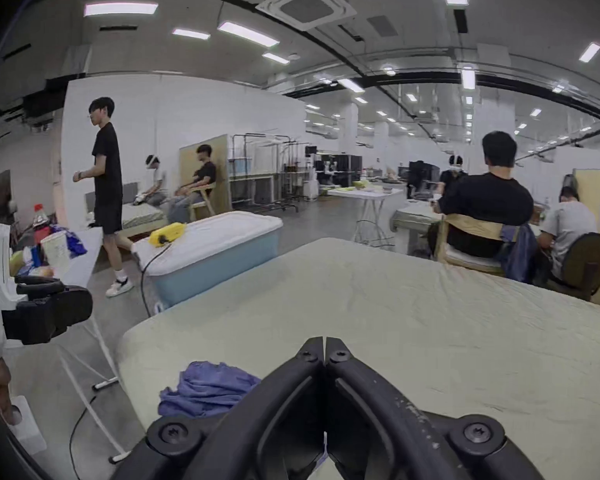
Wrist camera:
Please tell me whether the surface at (x=303, y=85) or the surface at (x=466, y=91) is farther from the camera. Answer in a sentence. -> Between the surface at (x=466, y=91) and the surface at (x=303, y=85), the one that lies farther from the camera is the surface at (x=303, y=85).
What's the range from the camera to the surface at (x=314, y=182)? Answer in a sentence. -> Measured from the camera, the surface at (x=314, y=182) is 5.42 meters away.
Does the camera see the surface at (x=361, y=91) at a greater distance than the surface at (x=241, y=321)? -> yes
What is the range offset of the surface at (x=200, y=69) behind the surface at (x=299, y=325)? Answer in a sentence. -> Along the optical axis, the surface at (x=200, y=69) lies beyond the surface at (x=299, y=325) by 3.70 meters.
How far from the surface at (x=361, y=91) is the surface at (x=314, y=182)? Answer in a sentence. -> A string stretched from the surface at (x=314, y=182) to the surface at (x=361, y=91) would measure 3.28 meters.
How far does the surface at (x=299, y=325) sit from the surface at (x=303, y=85)? Answer in a sentence. -> The actual distance between the surface at (x=303, y=85) and the surface at (x=299, y=325) is close to 8.26 meters.
